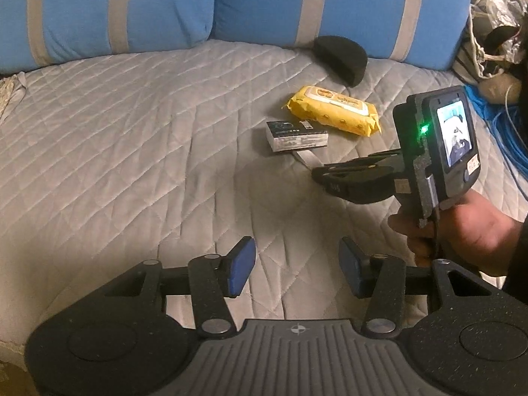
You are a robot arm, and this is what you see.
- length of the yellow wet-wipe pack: 12.9 cm
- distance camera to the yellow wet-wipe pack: 37.7 cm
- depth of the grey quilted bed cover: 31.5 cm
